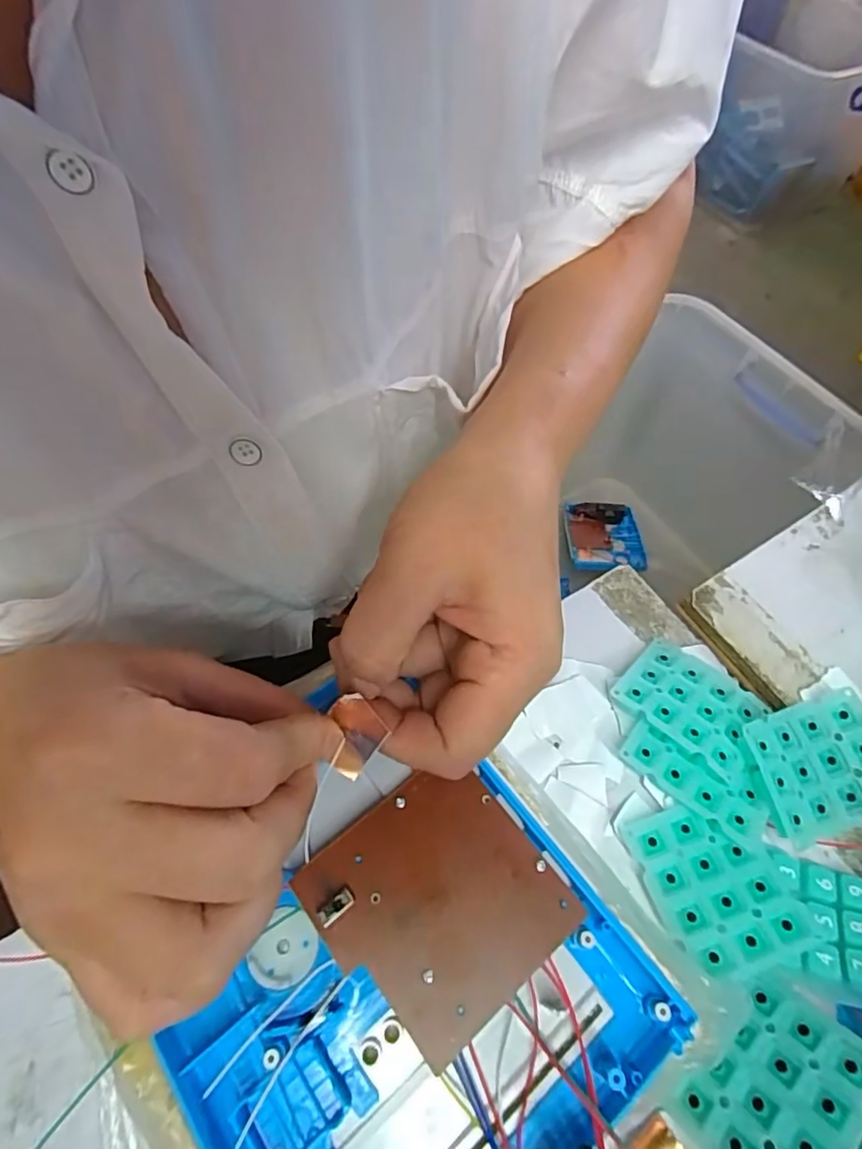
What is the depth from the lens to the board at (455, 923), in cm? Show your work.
Opposite edges: (354, 820), (510, 1002)
Real size across the line of sight ≈ 8.2 cm
Size in the image = sqrt((510 - 354)^2 + (1002 - 820)^2) = 240 px
Focal length ≈ 590 px
Distance = focal length * real size / size in the image = 590 * 8.2 / 240 = 20.2 cm
